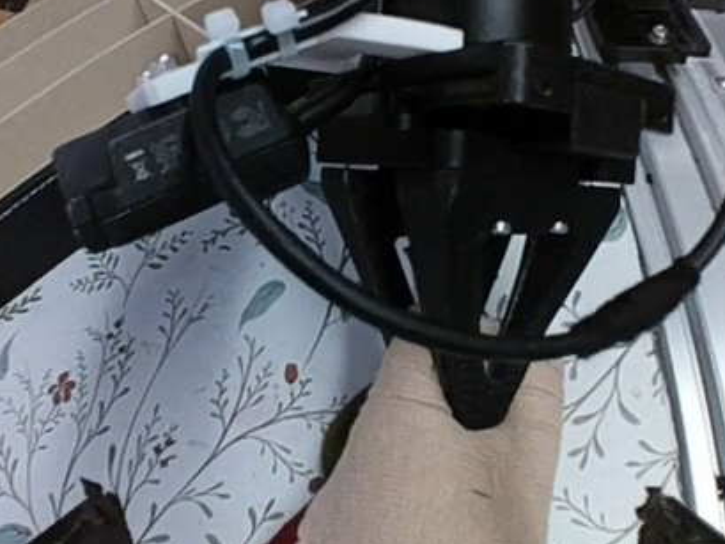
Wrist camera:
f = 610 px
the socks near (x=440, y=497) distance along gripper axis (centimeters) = 4
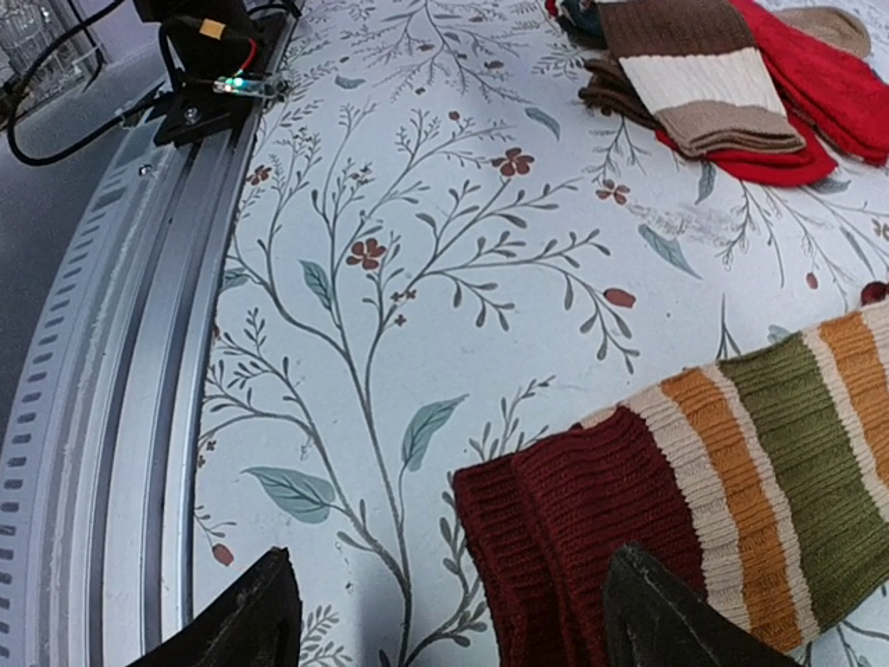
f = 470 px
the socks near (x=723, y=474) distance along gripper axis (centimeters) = 2
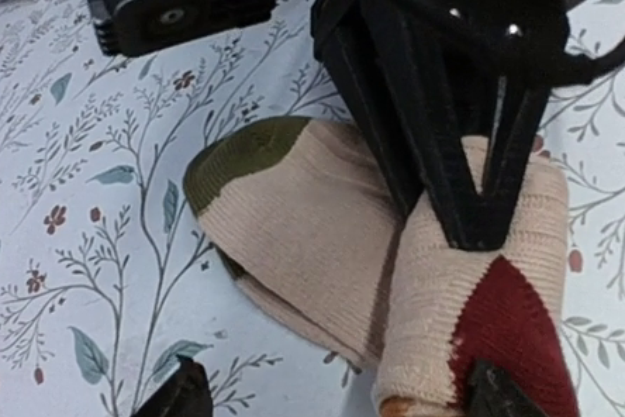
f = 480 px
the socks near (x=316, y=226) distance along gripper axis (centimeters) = 8
